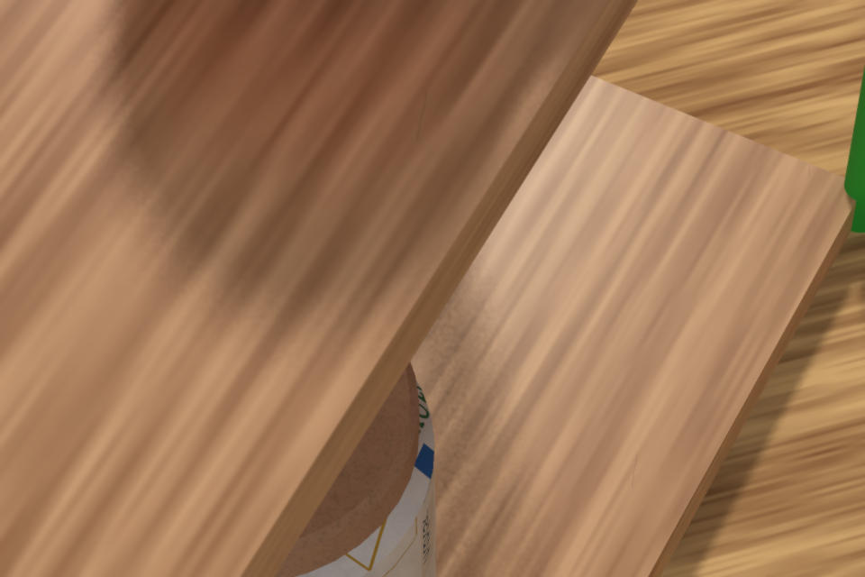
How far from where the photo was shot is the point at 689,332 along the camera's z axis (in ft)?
2.927

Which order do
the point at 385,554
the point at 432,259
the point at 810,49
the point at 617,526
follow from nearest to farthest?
the point at 432,259
the point at 385,554
the point at 617,526
the point at 810,49

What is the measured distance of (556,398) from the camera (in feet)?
2.887

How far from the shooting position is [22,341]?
53.1cm

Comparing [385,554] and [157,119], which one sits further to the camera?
[385,554]

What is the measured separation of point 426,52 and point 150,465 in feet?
0.324

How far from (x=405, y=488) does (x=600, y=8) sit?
172 mm

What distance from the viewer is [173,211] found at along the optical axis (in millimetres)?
546

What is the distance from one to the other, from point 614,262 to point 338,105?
355 mm

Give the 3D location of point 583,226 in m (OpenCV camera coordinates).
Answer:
(0.044, -0.018, 0.913)

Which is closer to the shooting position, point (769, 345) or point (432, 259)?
point (432, 259)

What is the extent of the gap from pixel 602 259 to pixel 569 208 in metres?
0.020

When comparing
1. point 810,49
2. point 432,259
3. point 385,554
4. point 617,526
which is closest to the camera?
point 432,259

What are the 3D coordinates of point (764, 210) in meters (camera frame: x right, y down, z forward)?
(0.098, -0.023, 0.916)

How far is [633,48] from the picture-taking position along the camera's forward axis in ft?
3.186

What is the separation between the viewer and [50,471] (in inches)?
20.31

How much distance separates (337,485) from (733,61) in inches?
12.51

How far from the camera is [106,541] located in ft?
1.668

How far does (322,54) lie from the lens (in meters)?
0.566

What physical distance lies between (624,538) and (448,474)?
5.3 cm

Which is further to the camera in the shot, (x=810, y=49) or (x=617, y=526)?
(x=810, y=49)

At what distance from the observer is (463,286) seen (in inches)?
35.50

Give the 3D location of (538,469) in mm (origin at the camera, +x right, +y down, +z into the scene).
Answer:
(30, 50, 867)
